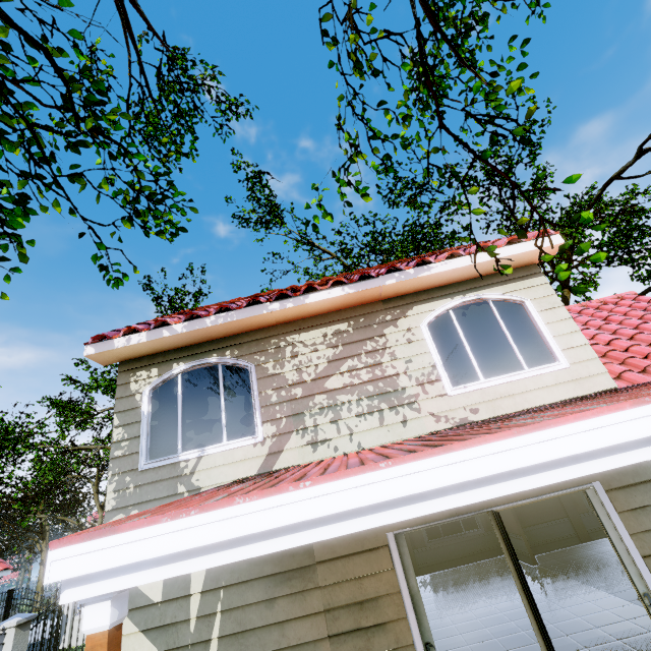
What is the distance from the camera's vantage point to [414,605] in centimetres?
412

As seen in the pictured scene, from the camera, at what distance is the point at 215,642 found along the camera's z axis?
4.07 m

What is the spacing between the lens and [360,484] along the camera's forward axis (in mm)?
1861

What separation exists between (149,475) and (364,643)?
12.2ft

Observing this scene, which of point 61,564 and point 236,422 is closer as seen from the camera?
point 61,564

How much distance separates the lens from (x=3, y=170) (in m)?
3.40

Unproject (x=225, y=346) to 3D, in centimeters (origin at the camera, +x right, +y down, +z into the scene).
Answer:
(-183, 38, 595)

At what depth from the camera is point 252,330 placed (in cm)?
606

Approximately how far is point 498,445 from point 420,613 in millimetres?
3656

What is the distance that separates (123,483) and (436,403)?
5.03m

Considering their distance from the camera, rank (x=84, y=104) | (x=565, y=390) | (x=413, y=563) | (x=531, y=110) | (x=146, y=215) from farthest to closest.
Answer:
(x=413, y=563) > (x=565, y=390) > (x=146, y=215) > (x=84, y=104) > (x=531, y=110)

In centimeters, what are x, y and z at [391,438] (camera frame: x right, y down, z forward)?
(100, 173, 496)

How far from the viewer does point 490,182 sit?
12578mm

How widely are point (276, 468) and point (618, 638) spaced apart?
18.7 ft

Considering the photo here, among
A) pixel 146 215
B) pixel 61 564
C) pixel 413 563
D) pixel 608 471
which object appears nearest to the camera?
pixel 61 564

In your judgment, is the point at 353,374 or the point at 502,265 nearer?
the point at 502,265

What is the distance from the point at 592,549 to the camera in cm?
895

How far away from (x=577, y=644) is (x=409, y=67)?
27.3 ft

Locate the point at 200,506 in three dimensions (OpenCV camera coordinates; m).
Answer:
(-0.72, 1.05, 1.89)

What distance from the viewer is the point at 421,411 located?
16.7 ft

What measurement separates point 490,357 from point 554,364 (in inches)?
37.1

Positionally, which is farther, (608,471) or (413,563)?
(413,563)

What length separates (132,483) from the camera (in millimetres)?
5020
